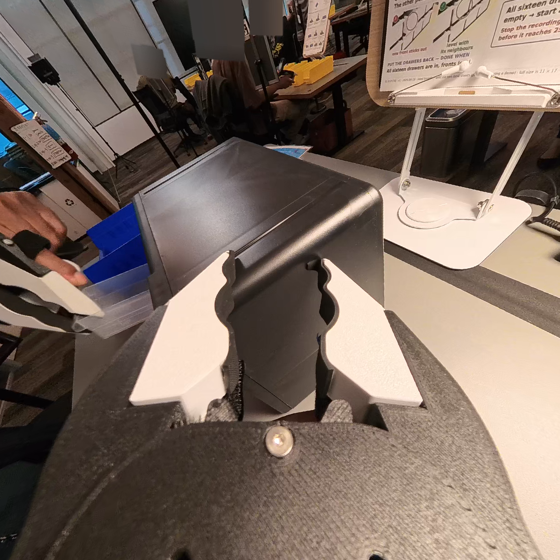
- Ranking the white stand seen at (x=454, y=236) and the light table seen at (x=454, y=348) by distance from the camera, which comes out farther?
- The white stand.
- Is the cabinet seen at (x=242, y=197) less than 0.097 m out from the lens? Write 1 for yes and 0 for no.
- 0
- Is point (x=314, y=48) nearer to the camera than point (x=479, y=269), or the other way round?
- Point (x=479, y=269).
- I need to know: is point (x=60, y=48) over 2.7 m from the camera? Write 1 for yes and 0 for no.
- 1
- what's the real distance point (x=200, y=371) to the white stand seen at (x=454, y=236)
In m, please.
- 0.416 m.
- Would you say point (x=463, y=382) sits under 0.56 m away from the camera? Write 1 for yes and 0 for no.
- 1
